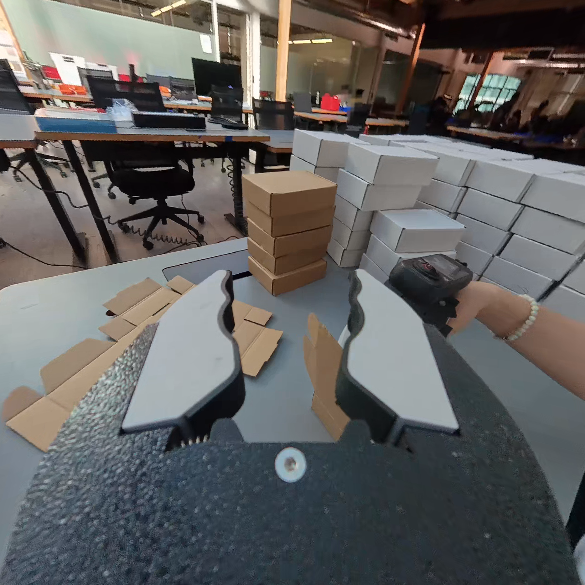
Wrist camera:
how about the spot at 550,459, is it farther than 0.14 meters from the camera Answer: yep
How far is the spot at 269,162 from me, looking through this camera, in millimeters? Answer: 1973
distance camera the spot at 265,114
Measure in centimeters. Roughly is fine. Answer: 235
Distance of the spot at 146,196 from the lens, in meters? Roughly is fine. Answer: 1.82
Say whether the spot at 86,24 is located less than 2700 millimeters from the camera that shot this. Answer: nope
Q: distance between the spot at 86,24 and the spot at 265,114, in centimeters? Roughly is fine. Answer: 521
